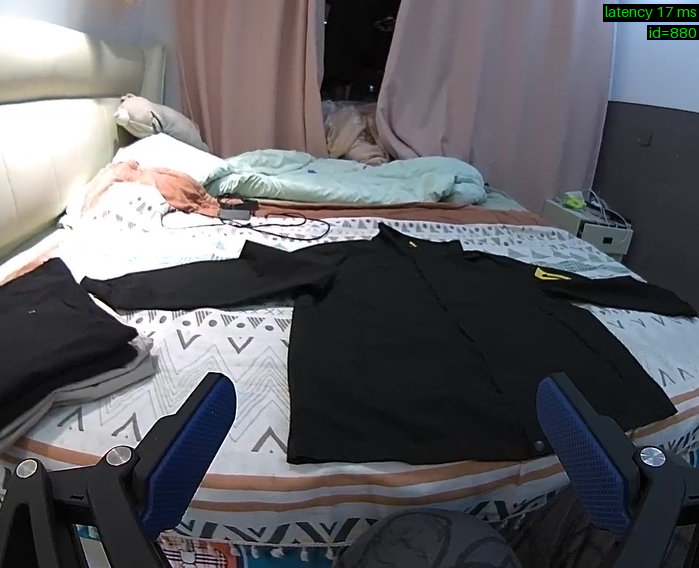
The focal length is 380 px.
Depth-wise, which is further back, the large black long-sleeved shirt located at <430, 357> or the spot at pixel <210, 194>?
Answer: The spot at pixel <210, 194>.
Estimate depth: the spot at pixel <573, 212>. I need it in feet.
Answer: Roughly 5.6 ft.
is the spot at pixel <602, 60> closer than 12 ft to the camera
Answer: yes
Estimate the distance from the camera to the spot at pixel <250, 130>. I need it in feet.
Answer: 5.7 ft.
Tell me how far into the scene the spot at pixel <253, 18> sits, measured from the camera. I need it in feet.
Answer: About 4.8 ft.
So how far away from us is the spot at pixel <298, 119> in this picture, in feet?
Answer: Roughly 5.7 ft.
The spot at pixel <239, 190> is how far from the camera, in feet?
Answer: I'd say 4.4 ft.
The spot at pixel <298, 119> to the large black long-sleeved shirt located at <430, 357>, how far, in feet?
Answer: Best guess: 5.1 ft.
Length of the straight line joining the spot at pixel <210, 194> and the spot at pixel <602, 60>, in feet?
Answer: Looks like 7.5 ft.
